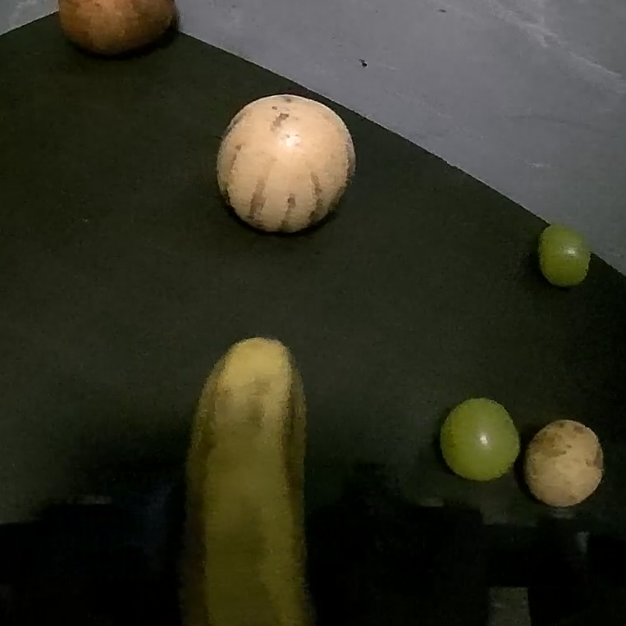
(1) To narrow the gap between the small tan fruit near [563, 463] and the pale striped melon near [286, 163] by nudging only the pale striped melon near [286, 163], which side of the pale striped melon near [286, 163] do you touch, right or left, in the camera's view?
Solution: Left.
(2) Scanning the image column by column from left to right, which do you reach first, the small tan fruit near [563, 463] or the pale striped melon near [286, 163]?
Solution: The pale striped melon.
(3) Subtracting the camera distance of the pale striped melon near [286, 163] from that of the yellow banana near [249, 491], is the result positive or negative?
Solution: Negative.
